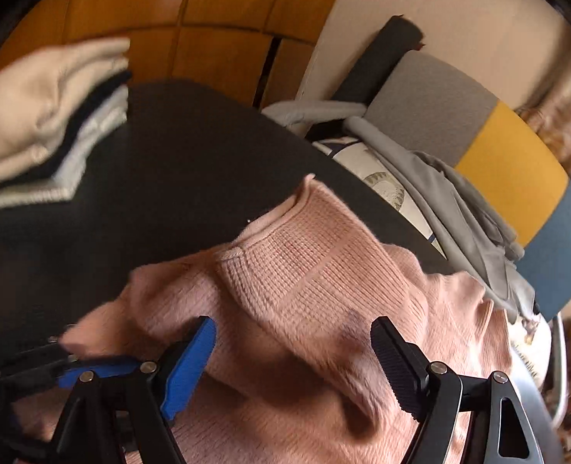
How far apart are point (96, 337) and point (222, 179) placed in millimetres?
215

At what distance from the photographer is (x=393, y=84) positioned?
0.696 m

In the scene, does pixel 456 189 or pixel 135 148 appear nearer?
pixel 135 148

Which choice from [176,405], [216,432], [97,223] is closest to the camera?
[176,405]

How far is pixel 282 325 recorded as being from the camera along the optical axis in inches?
4.74

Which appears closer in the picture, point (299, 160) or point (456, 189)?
point (299, 160)

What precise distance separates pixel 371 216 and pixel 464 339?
20.2 cm

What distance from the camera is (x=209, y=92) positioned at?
480 millimetres

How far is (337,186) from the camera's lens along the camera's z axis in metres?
0.331

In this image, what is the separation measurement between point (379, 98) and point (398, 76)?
125mm

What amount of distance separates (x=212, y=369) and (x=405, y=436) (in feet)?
0.517

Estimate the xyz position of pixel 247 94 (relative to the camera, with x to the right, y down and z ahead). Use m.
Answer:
(-0.171, -0.613, 0.923)

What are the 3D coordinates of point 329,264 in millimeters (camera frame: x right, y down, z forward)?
(27, 20, 145)

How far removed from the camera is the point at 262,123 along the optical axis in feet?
1.349

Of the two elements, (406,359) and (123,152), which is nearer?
(406,359)

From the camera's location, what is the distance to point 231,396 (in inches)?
4.77

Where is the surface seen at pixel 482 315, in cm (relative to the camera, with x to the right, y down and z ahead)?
(25.8, 10.3, 21.7)

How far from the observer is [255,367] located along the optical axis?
12.3 centimetres

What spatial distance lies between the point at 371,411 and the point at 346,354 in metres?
0.037

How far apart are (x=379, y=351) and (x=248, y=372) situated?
78mm

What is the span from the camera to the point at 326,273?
0.466 ft

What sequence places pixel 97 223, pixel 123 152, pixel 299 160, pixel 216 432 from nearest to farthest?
pixel 216 432 → pixel 97 223 → pixel 123 152 → pixel 299 160

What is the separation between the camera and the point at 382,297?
0.134 metres
